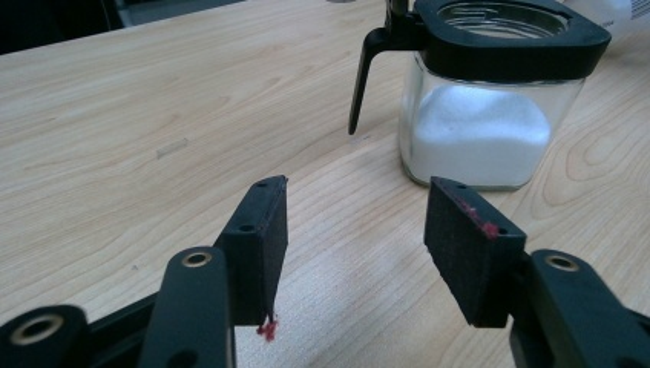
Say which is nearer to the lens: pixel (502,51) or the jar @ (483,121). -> Pixel (502,51)
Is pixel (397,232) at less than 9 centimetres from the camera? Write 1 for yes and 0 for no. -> 0
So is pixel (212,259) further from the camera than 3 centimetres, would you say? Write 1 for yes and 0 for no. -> 1
